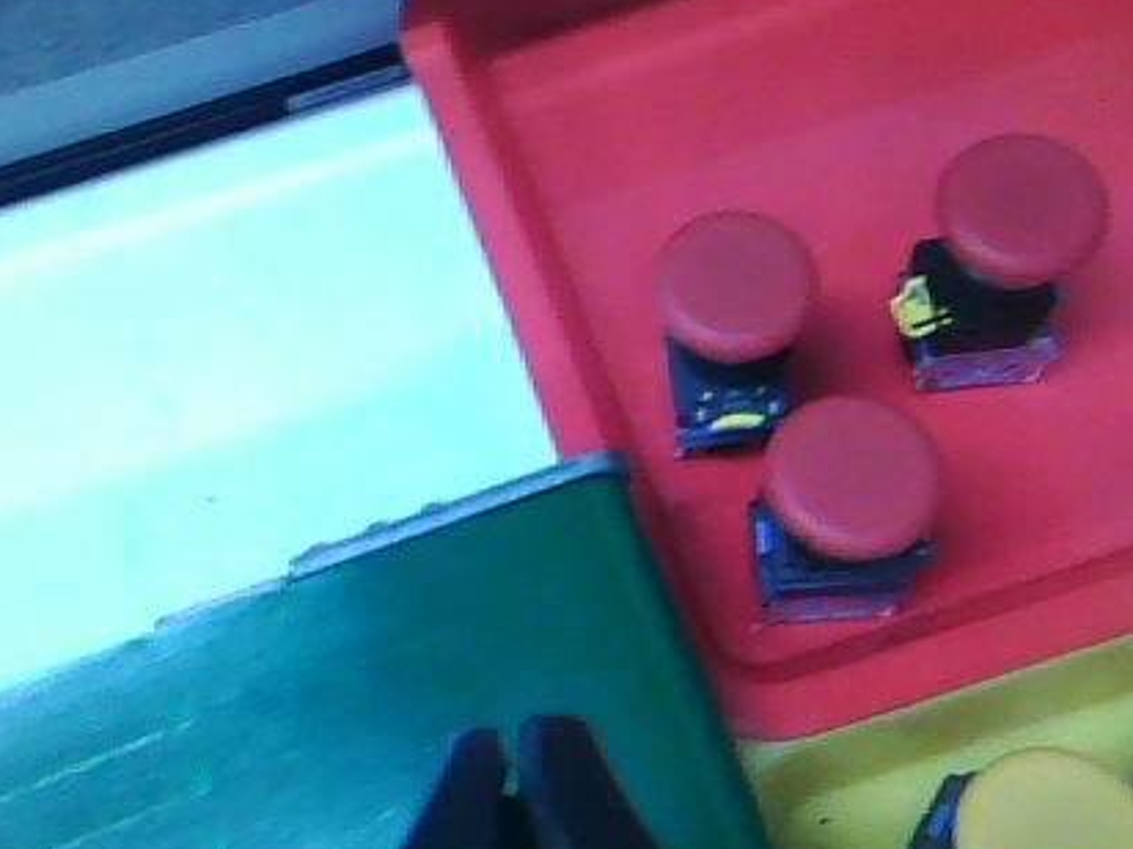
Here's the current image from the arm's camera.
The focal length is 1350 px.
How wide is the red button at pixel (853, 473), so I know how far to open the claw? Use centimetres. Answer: 3.6cm.
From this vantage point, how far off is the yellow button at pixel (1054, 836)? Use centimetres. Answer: 26.4cm.
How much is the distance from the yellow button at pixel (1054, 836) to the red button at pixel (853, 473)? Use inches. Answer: 3.2in.
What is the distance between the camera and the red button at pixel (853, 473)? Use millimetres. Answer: 291mm.
